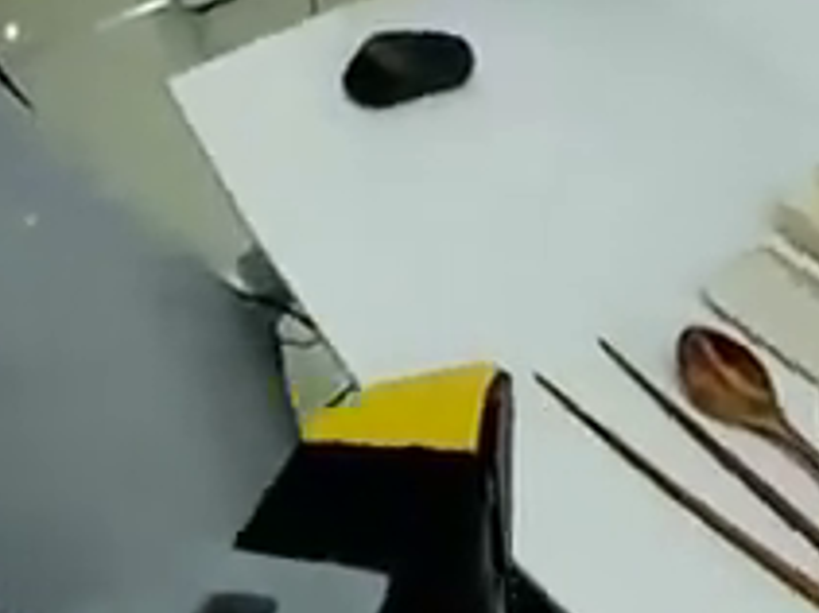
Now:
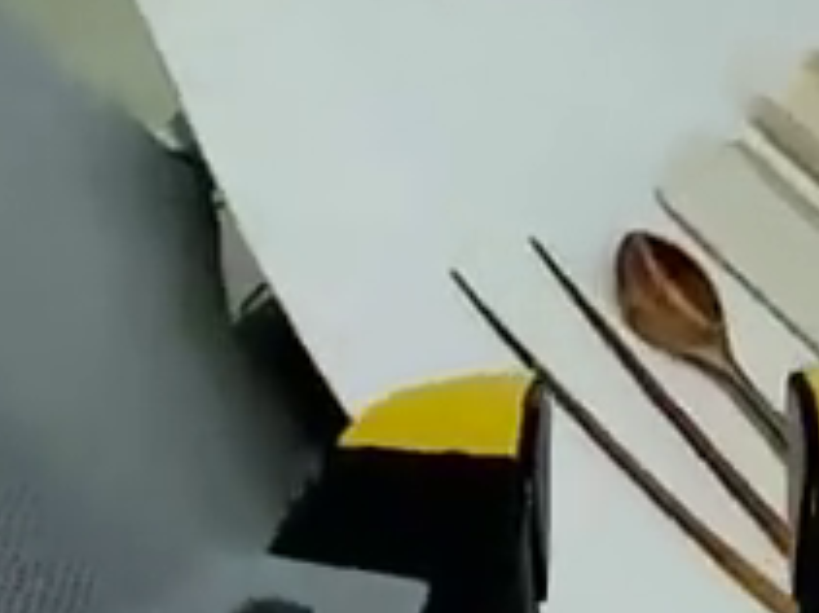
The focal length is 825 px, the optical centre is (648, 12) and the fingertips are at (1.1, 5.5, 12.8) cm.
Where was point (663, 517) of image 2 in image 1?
[736, 552]
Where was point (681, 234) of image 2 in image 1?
[726, 325]
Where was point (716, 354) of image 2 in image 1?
[771, 421]
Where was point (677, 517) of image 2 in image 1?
[748, 550]
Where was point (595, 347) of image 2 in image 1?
[664, 421]
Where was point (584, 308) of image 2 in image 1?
[650, 391]
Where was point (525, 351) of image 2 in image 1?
[601, 427]
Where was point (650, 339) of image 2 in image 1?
[713, 414]
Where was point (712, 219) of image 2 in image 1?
[751, 311]
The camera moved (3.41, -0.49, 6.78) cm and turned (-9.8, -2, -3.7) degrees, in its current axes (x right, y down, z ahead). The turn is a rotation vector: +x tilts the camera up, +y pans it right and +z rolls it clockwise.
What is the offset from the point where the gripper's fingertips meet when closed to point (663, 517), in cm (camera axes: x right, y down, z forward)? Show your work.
Match in image 1: (736, 552)
Lens distortion: too large to triangulate
Estimated depth ~ 27.9 cm
Right of the camera ~ 0.6 cm
Down from the camera ~ 19.8 cm
From the fingertips = (right, down, depth) - fingertips = (0.6, 19.8, 27.9) - (1.1, 5.5, 12.8) = (-0.5, 14.3, 15.1) cm
Between the fingers? no
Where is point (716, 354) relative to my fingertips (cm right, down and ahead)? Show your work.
Match in image 1: (771, 421)
Lens distortion: too large to triangulate
Estimated depth ~ 32.9 cm
Right of the camera ~ 2.9 cm
Down from the camera ~ 14.6 cm
From the fingertips = (right, down, depth) - fingertips = (2.9, 14.6, 32.9) - (1.1, 5.5, 12.8) = (1.8, 9.1, 20.1) cm
Between the fingers? no
